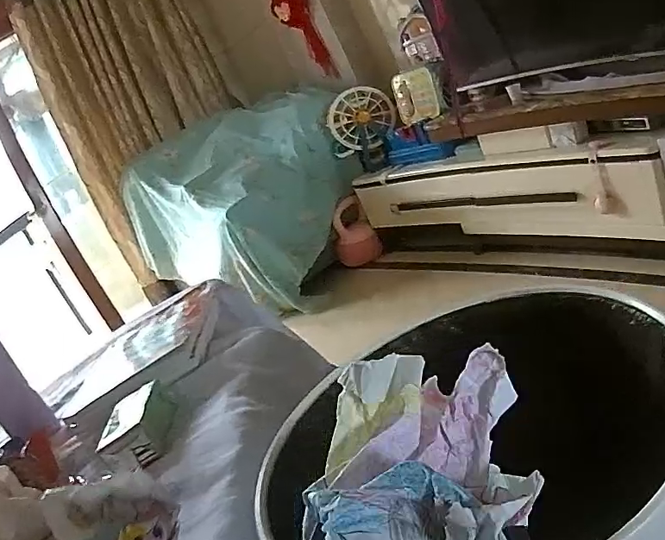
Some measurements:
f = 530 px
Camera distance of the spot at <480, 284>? ~1.47 m
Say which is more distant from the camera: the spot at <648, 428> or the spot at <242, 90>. the spot at <242, 90>
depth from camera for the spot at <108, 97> ~2.40 m
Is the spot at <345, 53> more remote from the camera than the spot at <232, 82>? no
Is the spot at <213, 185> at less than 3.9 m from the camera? yes
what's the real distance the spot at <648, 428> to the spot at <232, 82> ~2.94 m
